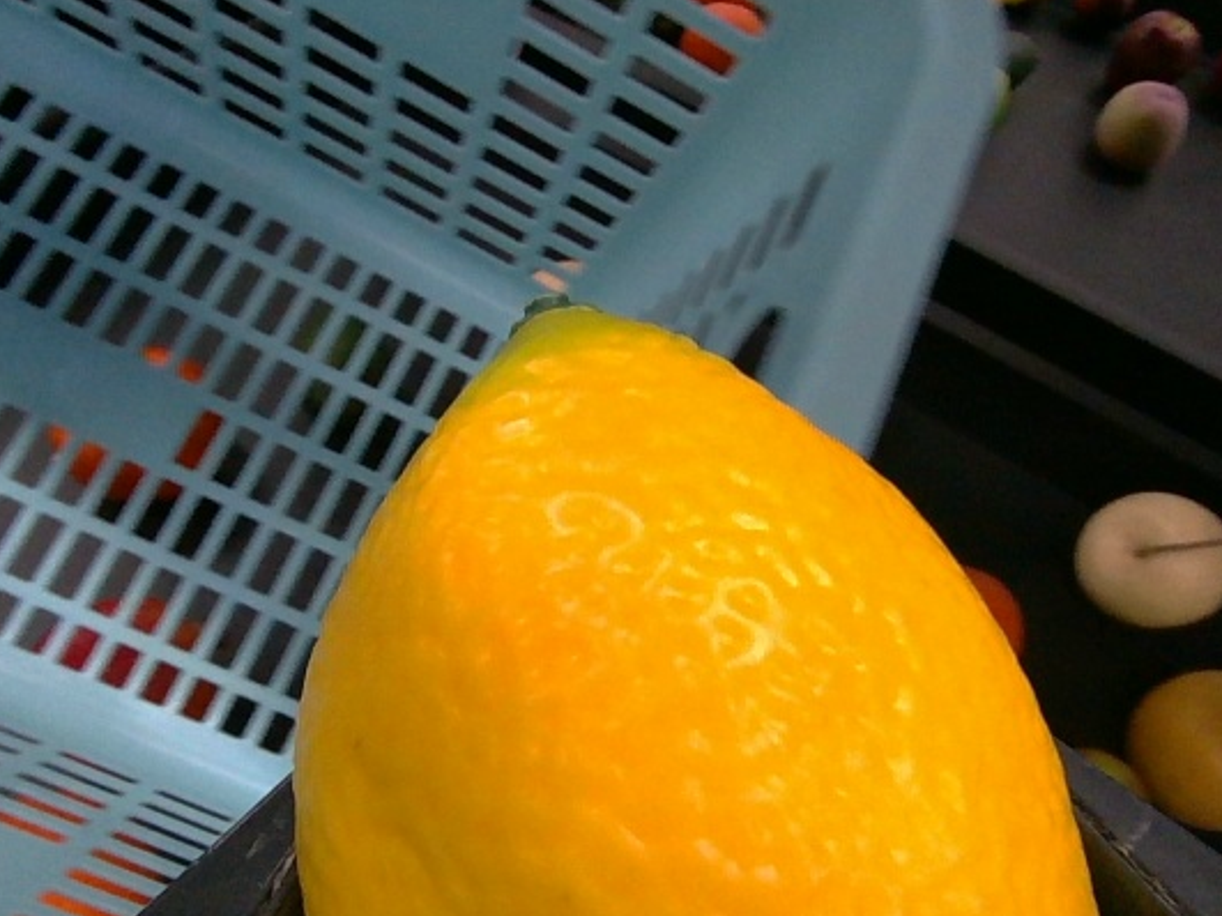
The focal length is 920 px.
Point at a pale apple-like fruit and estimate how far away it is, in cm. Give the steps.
Location: (1158, 558)
Edge pixels: (1132, 623), (1183, 497)
Size in the image = √((1183 - 1132)² + (623 - 497)²) = 136 px
Real size ≈ 8.2 cm
Depth = focal length × real size / size in the image = 920 × 8.2 / 136 = 55.5 cm
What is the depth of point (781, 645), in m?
0.062
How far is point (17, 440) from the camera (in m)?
0.303
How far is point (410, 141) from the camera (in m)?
0.310
